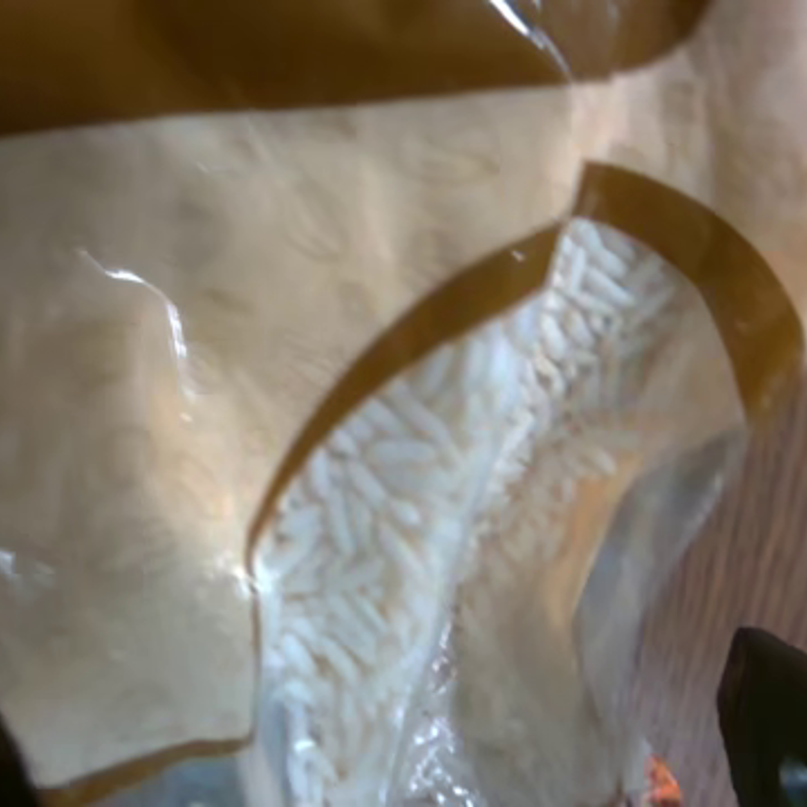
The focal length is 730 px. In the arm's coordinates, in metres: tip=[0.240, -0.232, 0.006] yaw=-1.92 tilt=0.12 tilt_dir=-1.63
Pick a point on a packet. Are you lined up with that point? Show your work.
Packet: at (245, 326)
Where the gripper would land: (348, 668)
Error right in the image ≈ -0.010 m
Error up in the image ≈ 0.052 m
Image right, in the arm's axes = (cos(yaw), sin(yaw)) = (cos(-1.92), sin(-1.92)) = (-0.342, -0.940)
Image up, in the arm's axes = (-sin(yaw), cos(yaw)) = (0.940, -0.342)
Move = error right × image right + error up × image up = -0.010 × (-0.342, -0.940) + 0.052 × (0.940, -0.342) = (0.052, -0.008) m
New position = tip + move = (0.240, -0.232) + (0.052, -0.008) = (0.292, -0.240) m
Distance to move = √(0.052² + (-0.008)²) = 0.053 m
Lined up (within 0.02 m)? 0.053 ≥ 0.02, so no
